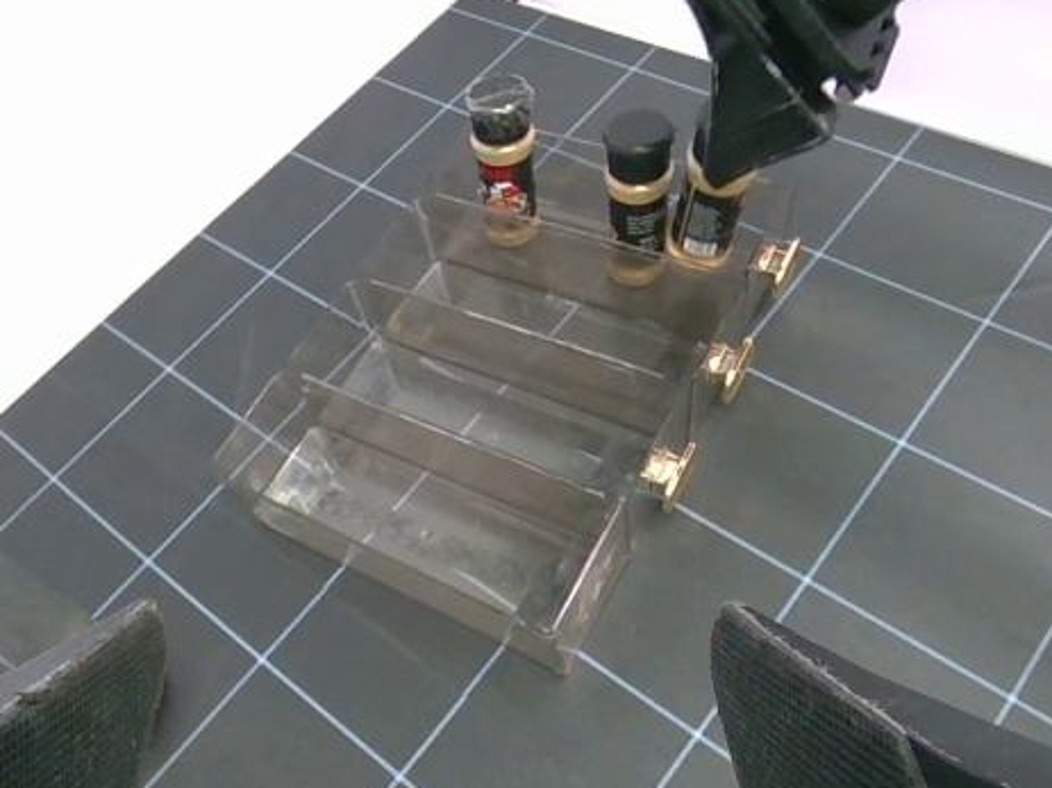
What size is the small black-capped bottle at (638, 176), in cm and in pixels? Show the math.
Actual size ≈ 10.7 cm
Edges: (638, 110), (638, 284)
Size in the image = 284 - 110 = 174 px
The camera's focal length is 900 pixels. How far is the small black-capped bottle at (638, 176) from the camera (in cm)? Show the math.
Depth = focal length · actual size / size in the image = 900 · 10.7 / 174 = 55.3 cm
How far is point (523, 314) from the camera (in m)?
0.597
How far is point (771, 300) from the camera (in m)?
0.564
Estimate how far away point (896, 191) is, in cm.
59.2
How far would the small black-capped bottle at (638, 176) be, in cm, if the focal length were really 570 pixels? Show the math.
Depth = focal length · actual size / size in the image = 570 · 10.7 / 174 = 35.1 cm
